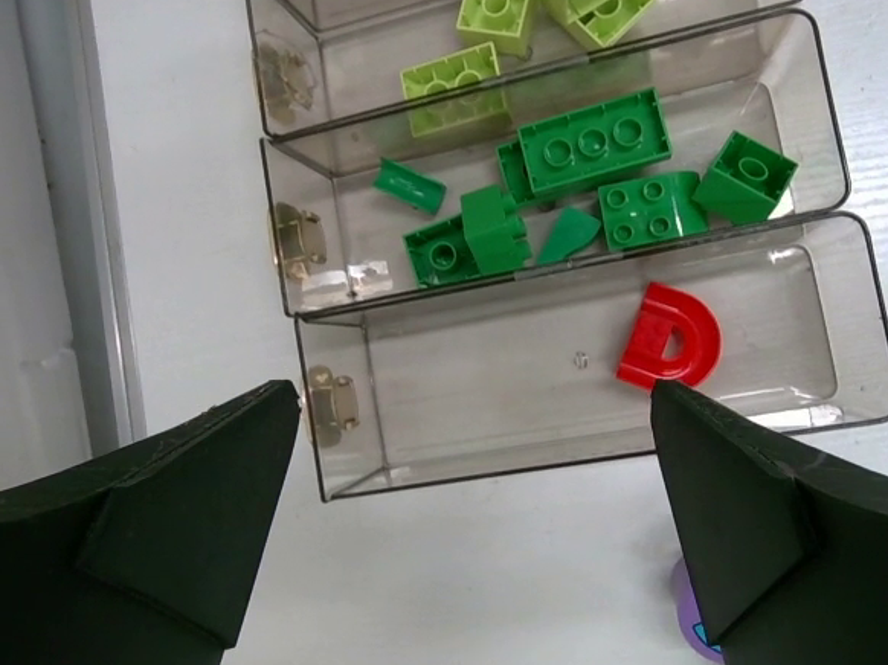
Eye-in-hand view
Prompt: From the jaws, how far left or right is the bright green brick at (496, 14) in inches?
Response: right 0.3in

Prompt: How far does the hand have to reach forward to get level with the bright green brick at (496, 14) in inches?
Response: 8.2in

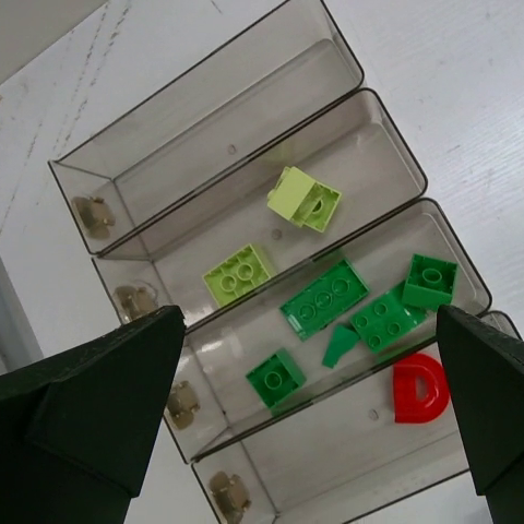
Prompt: From the jaws, how far left or right is the tray at (349, 147) in inches?
Response: right 1.1in

Prompt: How far does the hand have to reach forward to get level with the small green brick at (430, 284) in inches?
Response: 3.5in

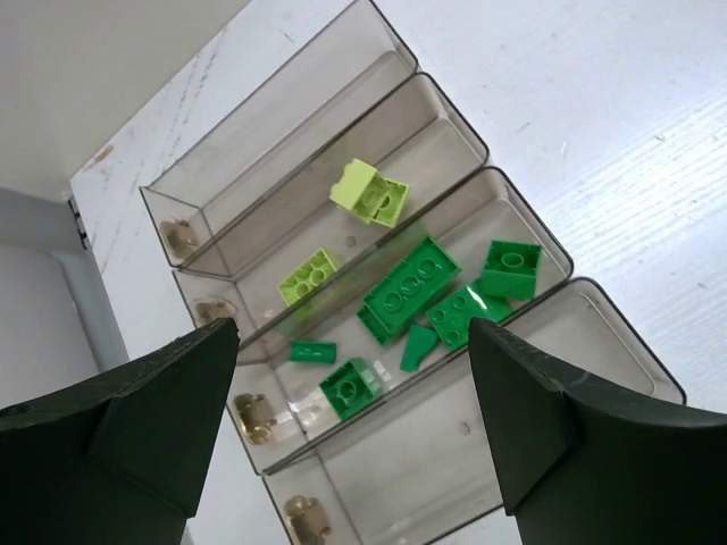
Prompt: From the jaws, how far left or right is the tray at (404, 476) in inches?
Response: right 1.3in

Prompt: How far does the hand have to reach forward to get level with the green brick at (511, 267) in inches?
Response: 3.6in

